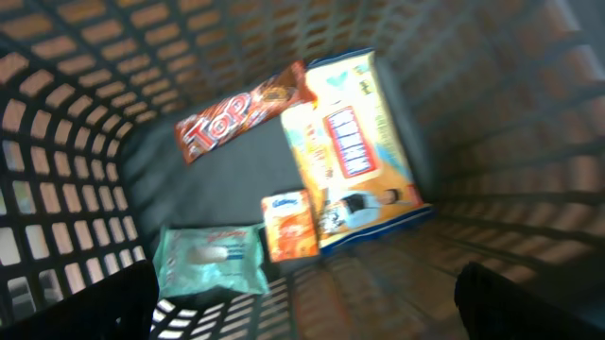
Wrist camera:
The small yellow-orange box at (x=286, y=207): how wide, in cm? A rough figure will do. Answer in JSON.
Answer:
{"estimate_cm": 5}
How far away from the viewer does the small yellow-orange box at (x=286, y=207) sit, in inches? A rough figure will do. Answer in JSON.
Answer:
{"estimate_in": 14}
